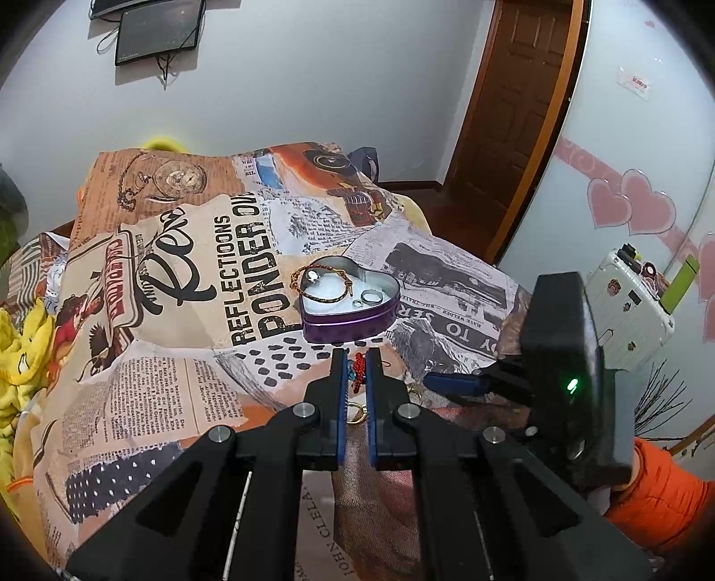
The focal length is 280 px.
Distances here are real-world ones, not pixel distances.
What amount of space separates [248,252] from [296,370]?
176 millimetres

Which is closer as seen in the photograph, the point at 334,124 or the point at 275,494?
the point at 275,494

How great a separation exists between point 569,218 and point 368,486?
1.228 meters

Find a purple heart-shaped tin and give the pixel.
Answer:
[352, 315]

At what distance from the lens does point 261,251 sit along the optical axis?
32.5cm

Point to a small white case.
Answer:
[626, 308]

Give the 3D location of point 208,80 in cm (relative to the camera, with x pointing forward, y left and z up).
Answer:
(85.4, 69.9, 96.8)

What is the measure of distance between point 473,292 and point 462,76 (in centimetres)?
212.9

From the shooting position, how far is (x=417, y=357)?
0.242 m

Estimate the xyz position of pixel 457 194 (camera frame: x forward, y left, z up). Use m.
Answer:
(2.060, -0.816, 0.770)

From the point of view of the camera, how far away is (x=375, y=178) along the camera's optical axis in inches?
58.43

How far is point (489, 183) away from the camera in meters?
1.775

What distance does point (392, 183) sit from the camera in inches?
78.46

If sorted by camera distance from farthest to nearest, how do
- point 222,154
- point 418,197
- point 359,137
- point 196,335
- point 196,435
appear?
point 418,197 → point 359,137 → point 222,154 → point 196,335 → point 196,435

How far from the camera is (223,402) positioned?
0.539 ft

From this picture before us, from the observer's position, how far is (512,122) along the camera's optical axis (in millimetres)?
1423

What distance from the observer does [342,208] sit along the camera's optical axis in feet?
1.556

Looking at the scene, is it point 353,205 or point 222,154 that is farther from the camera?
point 222,154

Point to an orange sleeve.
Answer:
[661, 491]

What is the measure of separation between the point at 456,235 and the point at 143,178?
68.86 inches

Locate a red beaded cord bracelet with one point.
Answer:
(357, 367)
